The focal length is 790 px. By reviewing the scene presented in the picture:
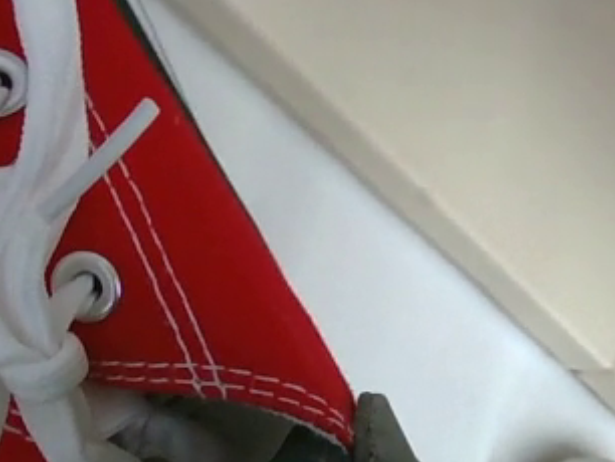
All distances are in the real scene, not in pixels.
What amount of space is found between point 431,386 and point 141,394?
18.5cm

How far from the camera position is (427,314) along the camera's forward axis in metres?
0.30

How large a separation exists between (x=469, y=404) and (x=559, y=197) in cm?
8.8

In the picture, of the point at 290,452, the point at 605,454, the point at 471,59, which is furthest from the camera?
the point at 605,454

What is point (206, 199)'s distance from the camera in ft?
0.42

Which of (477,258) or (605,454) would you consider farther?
(605,454)

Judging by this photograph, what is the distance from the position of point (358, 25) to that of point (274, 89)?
0.114 ft

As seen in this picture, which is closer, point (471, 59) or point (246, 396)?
point (246, 396)

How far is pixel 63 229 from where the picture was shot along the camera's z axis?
0.12m

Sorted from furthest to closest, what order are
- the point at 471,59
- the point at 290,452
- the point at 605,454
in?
the point at 605,454
the point at 471,59
the point at 290,452

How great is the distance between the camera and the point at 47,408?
0.388ft

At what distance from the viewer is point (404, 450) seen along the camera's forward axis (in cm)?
11.0

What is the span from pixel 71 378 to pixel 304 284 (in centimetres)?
16.2

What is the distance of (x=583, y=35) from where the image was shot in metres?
0.31

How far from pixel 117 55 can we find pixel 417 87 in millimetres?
160

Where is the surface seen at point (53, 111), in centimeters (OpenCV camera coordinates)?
(-3.7, -1.7, 11.9)

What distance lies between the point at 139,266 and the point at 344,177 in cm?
16.8

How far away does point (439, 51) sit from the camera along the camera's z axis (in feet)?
0.91

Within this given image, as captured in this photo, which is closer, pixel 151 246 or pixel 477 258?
pixel 151 246

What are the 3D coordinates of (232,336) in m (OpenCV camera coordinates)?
(-0.012, 0.017, 0.122)

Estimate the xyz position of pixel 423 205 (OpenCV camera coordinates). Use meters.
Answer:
(0.041, -0.008, 0.279)

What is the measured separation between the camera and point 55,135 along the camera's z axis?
11.8 centimetres

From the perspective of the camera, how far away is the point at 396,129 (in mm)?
268
